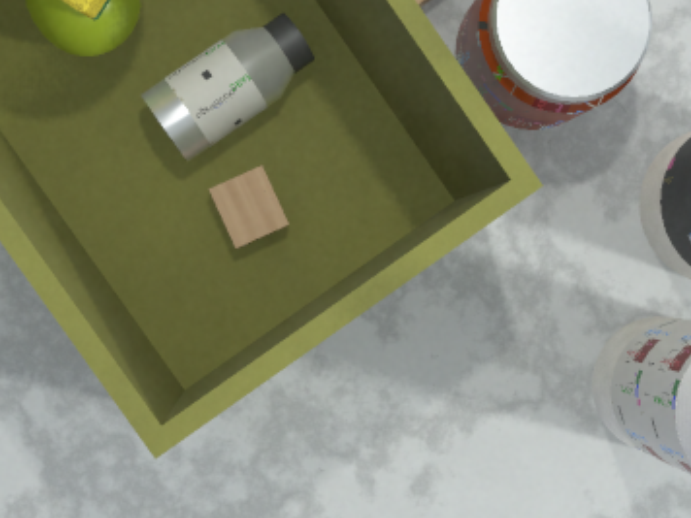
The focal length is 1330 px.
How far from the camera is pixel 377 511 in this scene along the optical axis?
729mm

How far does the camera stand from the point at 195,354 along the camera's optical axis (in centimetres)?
72.1

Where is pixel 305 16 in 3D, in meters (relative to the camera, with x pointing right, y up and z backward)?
(-0.022, 0.133, -0.726)

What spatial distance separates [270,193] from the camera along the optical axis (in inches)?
27.78

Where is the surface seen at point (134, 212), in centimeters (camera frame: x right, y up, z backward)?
(-11.4, 2.5, -72.0)

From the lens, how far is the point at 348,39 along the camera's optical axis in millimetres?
711

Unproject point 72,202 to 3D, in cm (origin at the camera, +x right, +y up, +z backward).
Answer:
(-14.7, 3.0, -71.8)

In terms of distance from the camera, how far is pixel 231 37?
0.69 metres

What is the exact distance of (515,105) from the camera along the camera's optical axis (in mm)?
668

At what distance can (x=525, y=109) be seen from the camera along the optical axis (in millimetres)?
667

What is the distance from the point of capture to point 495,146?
0.56 m

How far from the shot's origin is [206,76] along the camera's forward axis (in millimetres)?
681
